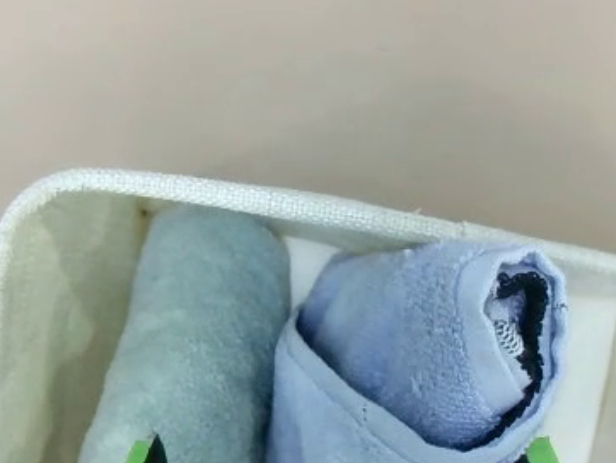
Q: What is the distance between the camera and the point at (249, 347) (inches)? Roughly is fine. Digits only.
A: 9
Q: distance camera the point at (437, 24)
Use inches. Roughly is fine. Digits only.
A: 12
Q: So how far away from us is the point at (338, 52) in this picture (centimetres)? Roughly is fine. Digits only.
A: 31
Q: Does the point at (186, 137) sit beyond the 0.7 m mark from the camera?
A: no
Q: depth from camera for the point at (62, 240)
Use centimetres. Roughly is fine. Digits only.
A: 20
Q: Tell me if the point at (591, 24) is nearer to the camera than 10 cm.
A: no
